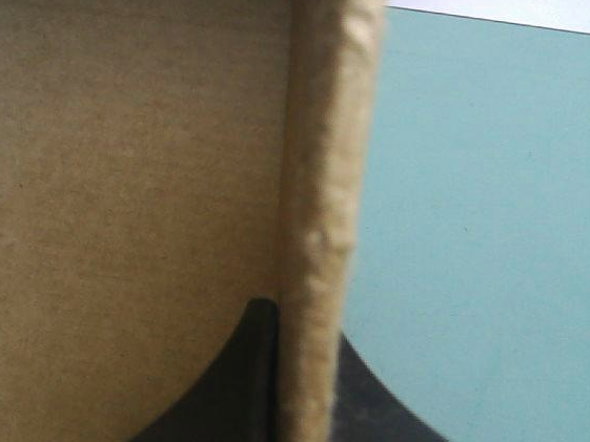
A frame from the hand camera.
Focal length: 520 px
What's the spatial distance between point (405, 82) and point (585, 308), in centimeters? 22.7
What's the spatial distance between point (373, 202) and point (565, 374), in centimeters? 17.1
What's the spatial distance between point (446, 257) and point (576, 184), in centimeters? 12.4
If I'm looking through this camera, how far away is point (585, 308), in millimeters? 369
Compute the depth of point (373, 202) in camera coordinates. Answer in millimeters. 406
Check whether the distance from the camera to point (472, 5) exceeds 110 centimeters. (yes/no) No.
